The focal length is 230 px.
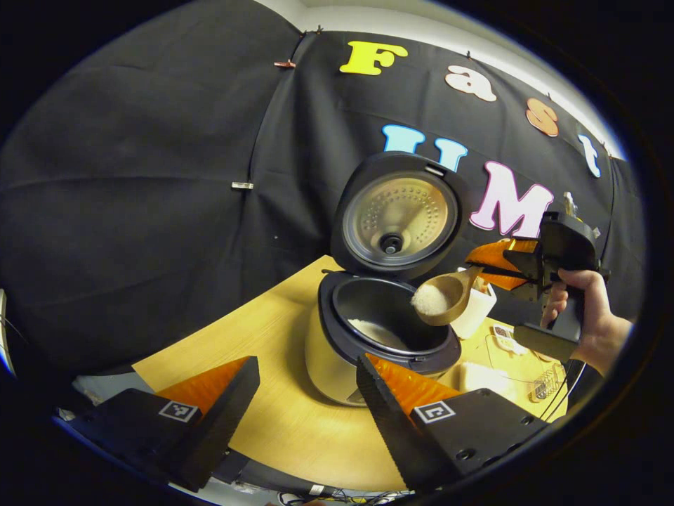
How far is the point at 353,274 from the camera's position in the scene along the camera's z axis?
41.9 cm

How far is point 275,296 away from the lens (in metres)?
0.54

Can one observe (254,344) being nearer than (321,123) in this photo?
Yes

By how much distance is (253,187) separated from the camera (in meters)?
0.86

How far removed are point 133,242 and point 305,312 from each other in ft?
1.88

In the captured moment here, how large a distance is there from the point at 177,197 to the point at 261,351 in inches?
23.81

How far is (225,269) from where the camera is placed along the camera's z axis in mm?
897

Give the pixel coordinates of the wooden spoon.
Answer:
(444,296)

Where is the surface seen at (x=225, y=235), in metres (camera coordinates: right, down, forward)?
(-0.458, -0.084, 0.841)

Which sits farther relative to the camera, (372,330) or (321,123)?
(321,123)

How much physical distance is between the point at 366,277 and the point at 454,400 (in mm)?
337

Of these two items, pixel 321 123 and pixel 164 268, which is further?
pixel 321 123

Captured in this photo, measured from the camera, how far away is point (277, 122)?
798mm

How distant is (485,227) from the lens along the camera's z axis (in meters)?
0.72

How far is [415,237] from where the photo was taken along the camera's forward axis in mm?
405

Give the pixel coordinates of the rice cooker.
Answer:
(379, 330)

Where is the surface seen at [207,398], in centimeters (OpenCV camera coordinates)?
(-6.0, 8.0, 7.3)

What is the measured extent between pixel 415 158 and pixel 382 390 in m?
0.32

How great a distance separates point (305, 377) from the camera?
1.068 feet

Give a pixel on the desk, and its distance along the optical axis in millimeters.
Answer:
(276, 384), 293 millimeters
